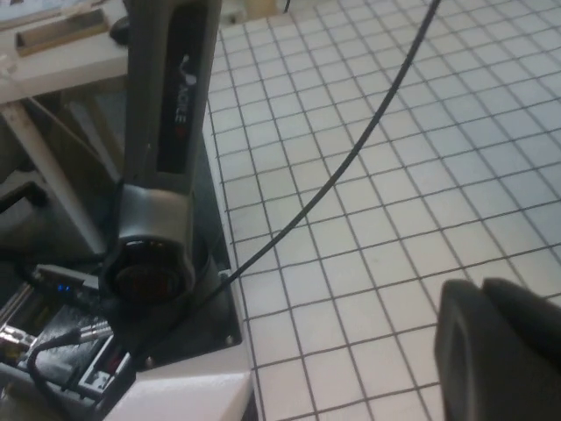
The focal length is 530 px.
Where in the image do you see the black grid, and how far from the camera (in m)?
(421,175), 0.572 m

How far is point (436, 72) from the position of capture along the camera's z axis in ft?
2.282

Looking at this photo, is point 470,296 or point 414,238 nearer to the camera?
point 470,296

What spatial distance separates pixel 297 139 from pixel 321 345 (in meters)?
0.284

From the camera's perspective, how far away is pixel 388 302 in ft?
1.538

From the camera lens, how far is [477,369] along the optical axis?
0.226 ft

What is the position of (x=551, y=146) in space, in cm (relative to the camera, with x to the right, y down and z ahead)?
(29.5, -7.5, 56.6)

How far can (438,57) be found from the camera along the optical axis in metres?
0.719

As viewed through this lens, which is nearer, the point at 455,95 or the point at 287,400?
the point at 287,400

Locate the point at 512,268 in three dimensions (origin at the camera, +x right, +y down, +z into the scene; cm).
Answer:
(21.0, 4.6, 47.1)

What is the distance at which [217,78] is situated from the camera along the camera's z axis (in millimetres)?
778

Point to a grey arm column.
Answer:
(167, 132)

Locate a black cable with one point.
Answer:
(351, 157)

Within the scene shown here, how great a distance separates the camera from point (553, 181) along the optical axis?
20.98 inches

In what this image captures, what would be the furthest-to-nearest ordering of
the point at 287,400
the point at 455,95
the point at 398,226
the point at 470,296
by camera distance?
the point at 455,95
the point at 398,226
the point at 287,400
the point at 470,296

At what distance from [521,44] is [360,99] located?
0.764 ft

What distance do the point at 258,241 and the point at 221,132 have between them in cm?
20.0

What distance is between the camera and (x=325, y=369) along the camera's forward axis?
440mm

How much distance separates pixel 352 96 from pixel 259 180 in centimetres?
18.4

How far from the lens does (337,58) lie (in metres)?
0.762
